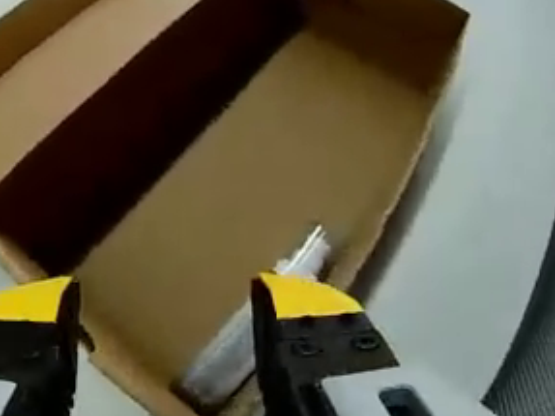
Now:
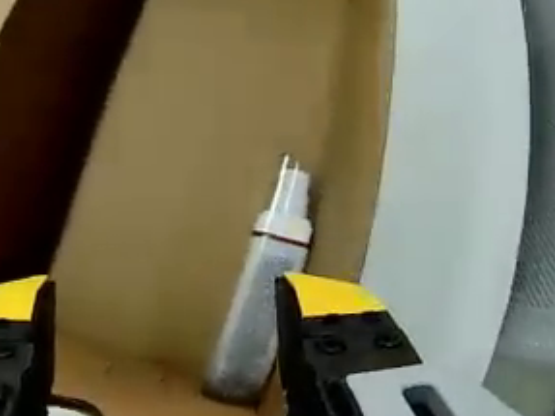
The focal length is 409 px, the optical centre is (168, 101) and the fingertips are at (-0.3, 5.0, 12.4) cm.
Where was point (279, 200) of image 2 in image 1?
[301, 256]
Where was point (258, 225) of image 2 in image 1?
[276, 268]
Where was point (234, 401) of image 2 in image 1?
[196, 405]
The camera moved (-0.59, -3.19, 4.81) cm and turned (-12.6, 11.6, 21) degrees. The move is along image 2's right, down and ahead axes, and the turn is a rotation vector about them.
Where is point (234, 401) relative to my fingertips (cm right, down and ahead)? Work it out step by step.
Same point in image 1: (196, 405)
Lens distortion: too large to triangulate
Estimated depth ≈ 15.1 cm
Right of the camera ≈ 3.1 cm
Down from the camera ≈ 14.0 cm
From the fingertips = (right, down, depth) − fingertips = (3.1, 14.0, 15.1) − (-0.3, 5.0, 12.4) = (3.4, 9.0, 2.7) cm
Between the fingers? no
